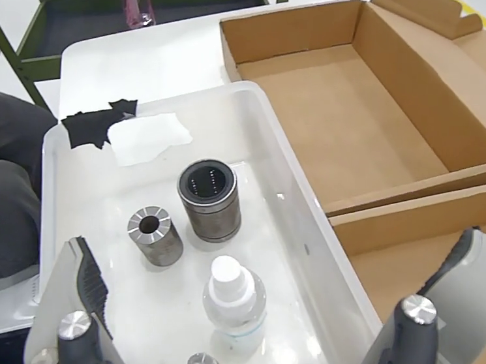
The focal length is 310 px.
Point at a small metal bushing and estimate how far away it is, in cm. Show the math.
Location: (151, 229)
Opposite edges: (137, 211), (177, 260)
Span in the image = √((177 − 137)² + (260 − 211)²) = 63 px
Physical span ≈ 6.0 cm
Distance = focal length × physical span ÷ span in the image = 310 × 6.0 ÷ 63 = 29.5 cm
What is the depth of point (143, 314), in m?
0.28
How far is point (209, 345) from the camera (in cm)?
27.0
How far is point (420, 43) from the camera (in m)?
0.40
